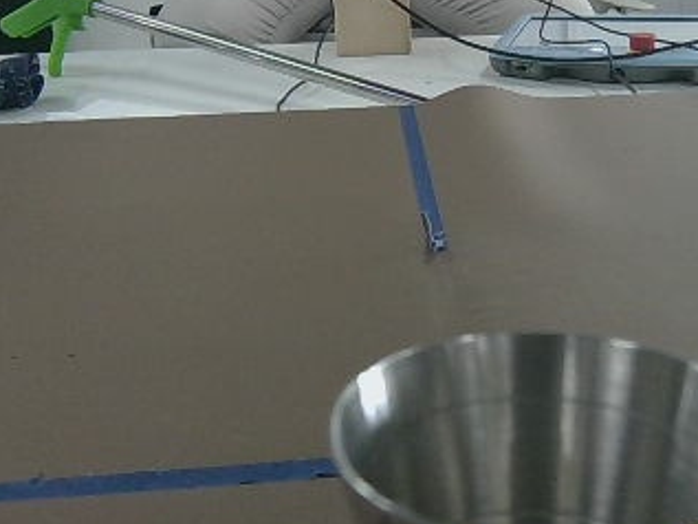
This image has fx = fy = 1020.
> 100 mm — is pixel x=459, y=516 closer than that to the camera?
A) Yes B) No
B
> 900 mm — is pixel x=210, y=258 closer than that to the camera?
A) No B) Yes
B
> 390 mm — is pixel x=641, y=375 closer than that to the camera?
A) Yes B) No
A
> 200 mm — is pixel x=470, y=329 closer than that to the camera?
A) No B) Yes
A
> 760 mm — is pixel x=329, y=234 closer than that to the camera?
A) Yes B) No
A
